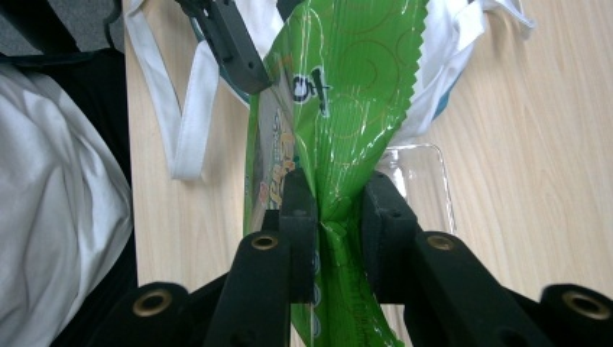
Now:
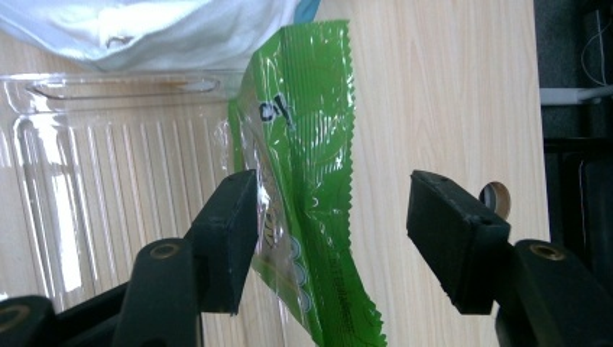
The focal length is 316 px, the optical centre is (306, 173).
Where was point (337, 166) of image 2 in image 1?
moved
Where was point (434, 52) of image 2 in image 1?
[547, 113]
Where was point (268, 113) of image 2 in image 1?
moved
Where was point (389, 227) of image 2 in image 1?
[523, 265]
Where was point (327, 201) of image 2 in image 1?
moved
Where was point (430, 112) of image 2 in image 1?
[550, 162]
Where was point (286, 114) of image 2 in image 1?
moved
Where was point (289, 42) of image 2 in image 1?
moved
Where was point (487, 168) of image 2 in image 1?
out of view
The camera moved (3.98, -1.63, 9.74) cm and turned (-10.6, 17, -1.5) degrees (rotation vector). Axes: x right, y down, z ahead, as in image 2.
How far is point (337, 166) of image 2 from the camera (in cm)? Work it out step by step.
Same point in image 1: it moved, so can't triangulate
Depth ≈ 10.3 cm
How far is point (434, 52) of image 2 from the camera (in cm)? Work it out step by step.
Same point in image 1: (547, 113)
Lens distortion: small
With the camera's turn undone = (547, 113) rotated by (10.6, -17, 1.5) degrees = (432, 69)
Shift in y = 69 - 52 = 17 px
Pixels from centre = 69 - 173 = -104 px
Depth = (focal length × move down - pixels from centre × move ahead) / shift = (316 × (-1.63) - (-104) × 9.74) / 17 = (-515.08 - (-1012.96)) / 17 = 497.88 / 17 = 29.3 cm
